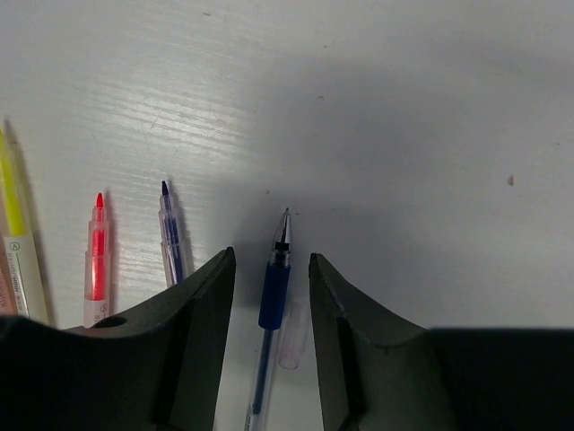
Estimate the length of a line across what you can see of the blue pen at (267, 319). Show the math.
True size ~ 1.0 cm
Edges: (259, 318), (281, 321)
Size in pixels = sqrt((281 - 259)**2 + (321 - 318)**2) = 22 px
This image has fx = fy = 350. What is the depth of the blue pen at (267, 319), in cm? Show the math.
Depth = focal length * true size / size in pixels = 350 * 1.0 / 22 = 15.9 cm
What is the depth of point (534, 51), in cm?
14.1
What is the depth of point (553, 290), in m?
0.167
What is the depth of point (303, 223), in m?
0.154
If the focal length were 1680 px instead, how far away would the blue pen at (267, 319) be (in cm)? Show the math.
Depth = focal length * true size / size in pixels = 1680 * 1.0 / 22 = 76.4 cm
